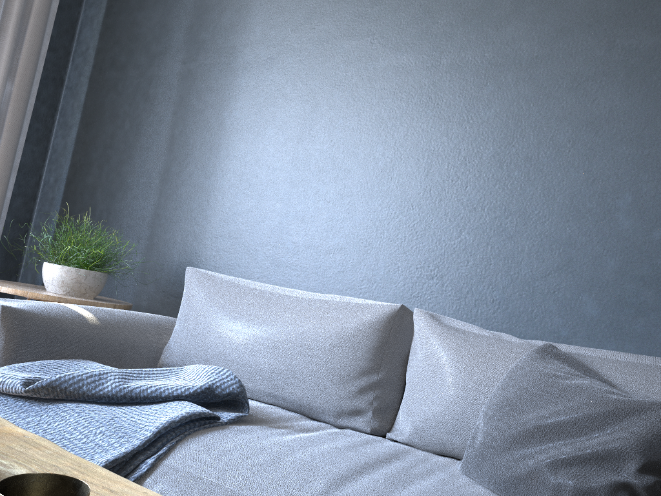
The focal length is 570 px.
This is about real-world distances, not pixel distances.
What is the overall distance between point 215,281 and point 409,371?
76 centimetres

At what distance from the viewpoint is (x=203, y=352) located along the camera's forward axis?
1846 millimetres

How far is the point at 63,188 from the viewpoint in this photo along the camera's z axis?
2962 millimetres

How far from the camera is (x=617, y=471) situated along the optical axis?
3.24 feet

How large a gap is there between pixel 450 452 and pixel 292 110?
148cm

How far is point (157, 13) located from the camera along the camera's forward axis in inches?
112

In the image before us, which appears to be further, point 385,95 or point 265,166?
point 265,166

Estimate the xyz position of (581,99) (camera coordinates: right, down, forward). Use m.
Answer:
(0.80, -0.50, 1.81)

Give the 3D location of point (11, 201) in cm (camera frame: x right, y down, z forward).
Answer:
(-163, -29, 292)

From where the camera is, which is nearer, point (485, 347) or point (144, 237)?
point (485, 347)

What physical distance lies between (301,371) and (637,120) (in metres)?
1.26

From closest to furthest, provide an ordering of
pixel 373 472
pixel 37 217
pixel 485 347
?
1. pixel 373 472
2. pixel 485 347
3. pixel 37 217

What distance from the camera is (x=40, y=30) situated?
273 cm

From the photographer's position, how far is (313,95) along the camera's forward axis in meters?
2.31

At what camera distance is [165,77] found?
2.74 m

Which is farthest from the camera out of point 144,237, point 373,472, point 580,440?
point 144,237

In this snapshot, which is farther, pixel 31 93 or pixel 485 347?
pixel 31 93

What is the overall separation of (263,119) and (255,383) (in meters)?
1.18

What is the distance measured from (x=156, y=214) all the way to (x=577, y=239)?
178cm

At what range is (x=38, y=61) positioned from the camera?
277cm

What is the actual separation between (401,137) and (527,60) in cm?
49

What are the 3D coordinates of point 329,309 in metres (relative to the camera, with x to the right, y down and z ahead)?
(0.00, 0.16, 1.74)

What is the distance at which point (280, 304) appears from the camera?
1.82m
